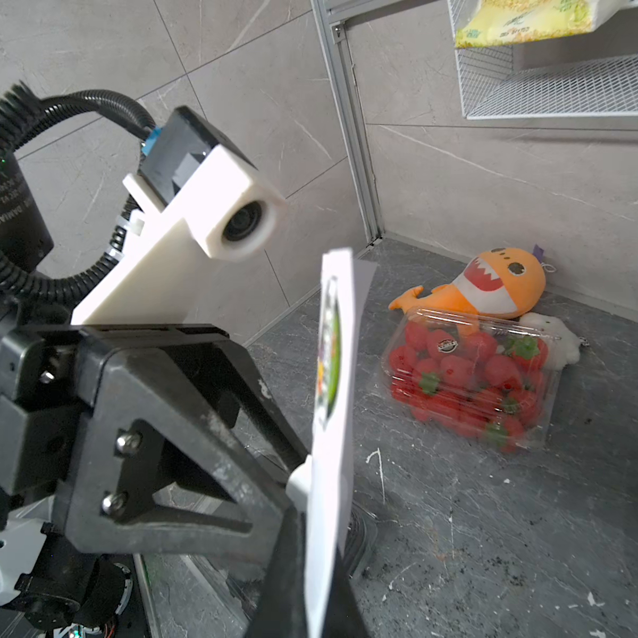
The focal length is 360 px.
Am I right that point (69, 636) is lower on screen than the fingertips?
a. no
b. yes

b

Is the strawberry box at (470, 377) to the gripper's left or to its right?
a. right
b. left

a

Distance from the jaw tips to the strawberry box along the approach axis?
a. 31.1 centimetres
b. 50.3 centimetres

a

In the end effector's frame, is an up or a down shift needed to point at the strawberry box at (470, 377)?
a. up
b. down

b

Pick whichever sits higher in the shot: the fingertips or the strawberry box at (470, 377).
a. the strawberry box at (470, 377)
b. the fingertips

a

